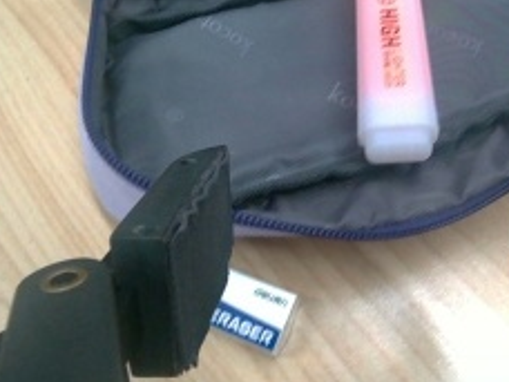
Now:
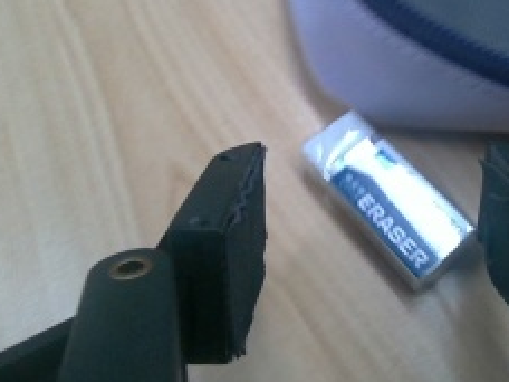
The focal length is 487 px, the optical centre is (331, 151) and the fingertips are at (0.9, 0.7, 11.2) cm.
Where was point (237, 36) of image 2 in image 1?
[44, 157]
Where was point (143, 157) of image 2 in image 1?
out of view
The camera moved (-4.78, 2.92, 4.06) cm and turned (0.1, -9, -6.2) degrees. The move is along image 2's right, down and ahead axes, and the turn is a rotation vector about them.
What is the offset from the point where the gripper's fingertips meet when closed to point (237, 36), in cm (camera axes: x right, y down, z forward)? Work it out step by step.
Same point in image 1: (44, 157)
Lens distortion: small
Without the rotation = (44, 157) rotated by (-0.1, 9, 6.2) degrees = (140, 133)
Disparity in x = 140 - 237 = -97 px
Pixels from centre = 140 - 331 = -191 px
Depth = (focal length * move right - pixels from centre * move ahead) / disparity = (487 * (-4.78) - (-191) * 4.06) / (-97) = (-2327.86 - (-775.46)) / (-97) = -1552.4 / (-97) = 16.0 cm
Right of the camera = (x - centre x) * depth / focal length = (237 - 331) * 16.0 / 487 = -3.1 cm
Down from the camera = (y - centre y) * depth / focal length = (36 - 151) * 16.0 / 487 = -3.8 cm
From the fingertips = (right, down, depth) - fingertips = (-3.1, -3.8, 16.0) - (0.9, 0.7, 11.2) = (-4.0, -4.5, 4.8) cm
Between the fingers? no
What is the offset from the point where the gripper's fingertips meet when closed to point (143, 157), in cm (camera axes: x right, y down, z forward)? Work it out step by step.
Same point in image 1: out of view, so can't triangulate
Depth ≈ 13.4 cm
Right of the camera = (x - centre x) * depth / focal length = (143 - 331) * 13.4 / 487 = -5.2 cm
Down from the camera = (y - centre y) * depth / focal length = (157 - 151) * 13.4 / 487 = 0.2 cm
From the fingertips = (right, down, depth) - fingertips = (-5.2, 0.2, 13.4) - (0.9, 0.7, 11.2) = (-6.1, -0.5, 2.2) cm
Between the fingers? no
